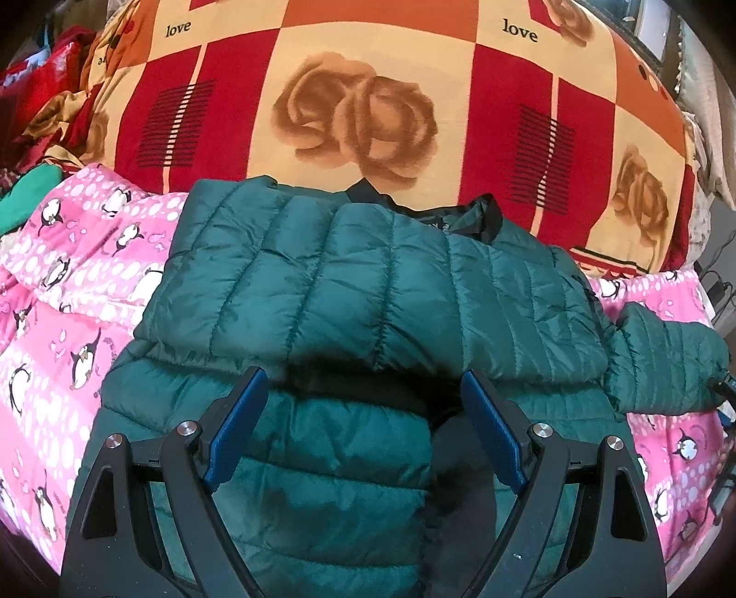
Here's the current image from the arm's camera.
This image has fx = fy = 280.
1. Next: the spot at [462, 214] or the spot at [240, 391], which is closer to the camera?
the spot at [240, 391]
2. The spot at [436, 121] vs the spot at [374, 373]: is the first one farther from the camera?
yes
3. From this vantage point, how far off is the spot at [348, 75]?
about 25.9 cm
4. Taking depth into account, what's the distance between the spot at [240, 391] and the spot at [328, 401]?
about 6.9 cm
5. How far does the spot at [284, 362] lie from the point of view of this shot?
about 15.0 cm
6. How far from the spot at [284, 362] is the spot at [462, 214]?
about 26.1 cm
7. Report the depth value at the spot at [328, 401].
about 15.1 cm
